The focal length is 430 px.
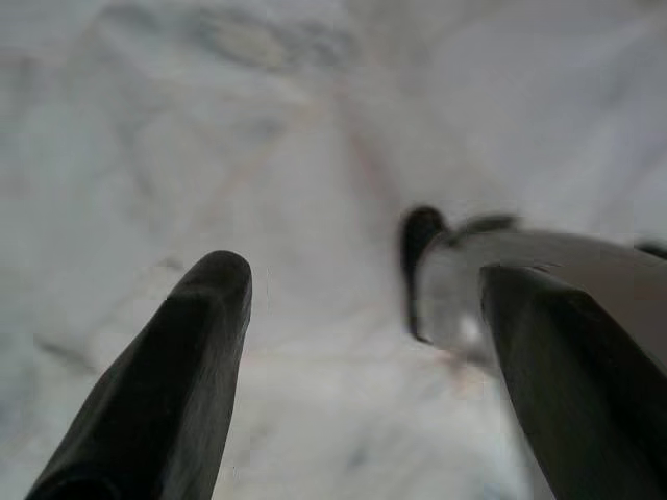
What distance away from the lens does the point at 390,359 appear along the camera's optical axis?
0.624 m

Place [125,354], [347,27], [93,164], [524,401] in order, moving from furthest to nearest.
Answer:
[93,164] > [347,27] > [524,401] > [125,354]

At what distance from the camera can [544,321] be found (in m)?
0.074

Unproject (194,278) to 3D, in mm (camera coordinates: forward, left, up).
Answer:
(83, 27, -6)

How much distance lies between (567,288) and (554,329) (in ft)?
0.033

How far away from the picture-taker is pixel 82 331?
0.803 m

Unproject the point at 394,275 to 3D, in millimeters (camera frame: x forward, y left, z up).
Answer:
(610, -86, -40)

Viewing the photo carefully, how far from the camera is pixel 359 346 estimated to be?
0.625m

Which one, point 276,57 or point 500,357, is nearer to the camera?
point 500,357

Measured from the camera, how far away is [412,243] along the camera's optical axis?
0.602 m

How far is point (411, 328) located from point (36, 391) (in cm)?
72.9

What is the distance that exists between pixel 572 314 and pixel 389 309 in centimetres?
55.2

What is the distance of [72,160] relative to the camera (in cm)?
80.2

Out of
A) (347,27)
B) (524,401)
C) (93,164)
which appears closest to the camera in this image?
(524,401)

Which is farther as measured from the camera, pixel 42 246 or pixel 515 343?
pixel 42 246

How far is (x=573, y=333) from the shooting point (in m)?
0.068

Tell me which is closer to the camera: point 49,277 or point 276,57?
point 276,57

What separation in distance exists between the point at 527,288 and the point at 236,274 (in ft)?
0.197

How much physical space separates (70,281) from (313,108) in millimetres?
579

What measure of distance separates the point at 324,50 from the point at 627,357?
609mm

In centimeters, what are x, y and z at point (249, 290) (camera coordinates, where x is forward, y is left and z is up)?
(10.4, 2.1, -1.0)

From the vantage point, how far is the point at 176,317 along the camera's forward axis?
6.9 centimetres

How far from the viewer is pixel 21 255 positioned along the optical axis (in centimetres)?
82.1
